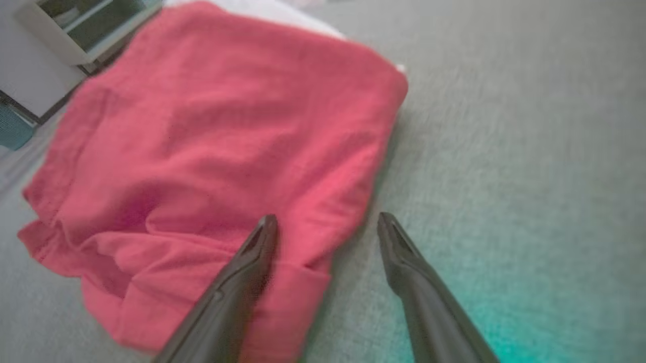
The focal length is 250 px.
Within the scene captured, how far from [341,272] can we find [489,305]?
0.051m

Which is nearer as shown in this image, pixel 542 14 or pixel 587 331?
pixel 587 331

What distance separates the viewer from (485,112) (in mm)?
114

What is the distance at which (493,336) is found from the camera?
7.4 centimetres

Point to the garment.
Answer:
(212, 152)

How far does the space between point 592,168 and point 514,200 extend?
31 millimetres

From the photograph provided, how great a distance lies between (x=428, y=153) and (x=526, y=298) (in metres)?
0.066

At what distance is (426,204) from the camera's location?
0.331 feet

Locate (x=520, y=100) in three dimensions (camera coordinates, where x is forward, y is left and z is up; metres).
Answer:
(0.111, -0.090, 0.046)

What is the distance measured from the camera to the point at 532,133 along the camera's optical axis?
0.330ft

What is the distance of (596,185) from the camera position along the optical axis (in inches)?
3.26

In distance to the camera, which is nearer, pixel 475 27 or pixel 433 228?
pixel 433 228

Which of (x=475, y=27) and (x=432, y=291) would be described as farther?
(x=475, y=27)

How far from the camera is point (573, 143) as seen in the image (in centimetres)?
9.3

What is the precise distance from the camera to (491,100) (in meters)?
0.116

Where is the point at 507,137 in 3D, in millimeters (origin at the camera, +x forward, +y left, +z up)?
(103, -78, 27)

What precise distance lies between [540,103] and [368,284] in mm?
110

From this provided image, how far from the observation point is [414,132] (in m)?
0.121
